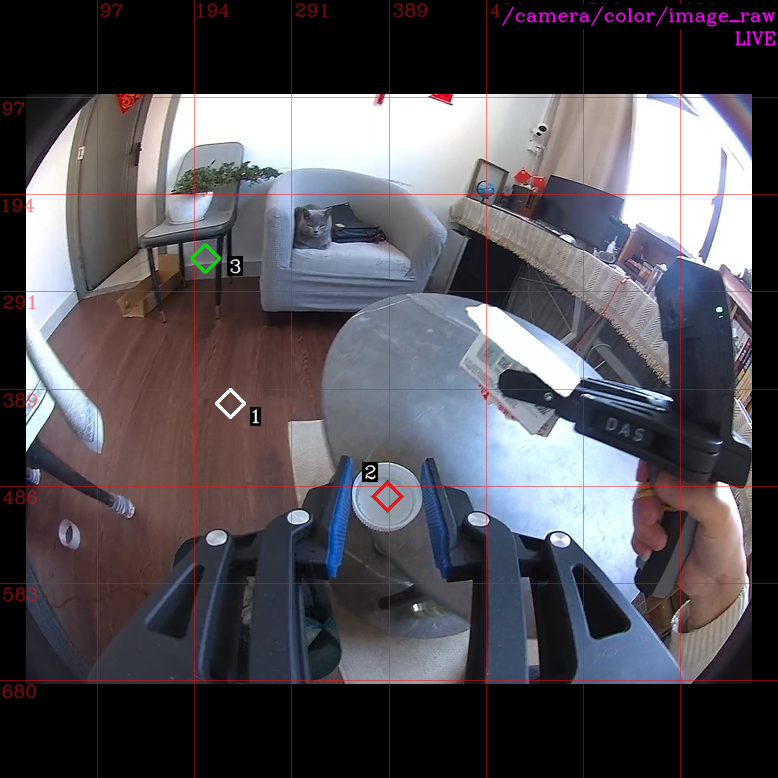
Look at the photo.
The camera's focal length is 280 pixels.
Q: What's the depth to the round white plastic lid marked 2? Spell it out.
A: Five inches
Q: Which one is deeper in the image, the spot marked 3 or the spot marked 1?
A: The spot marked 3
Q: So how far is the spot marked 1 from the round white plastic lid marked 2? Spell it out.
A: Thirty-three inches
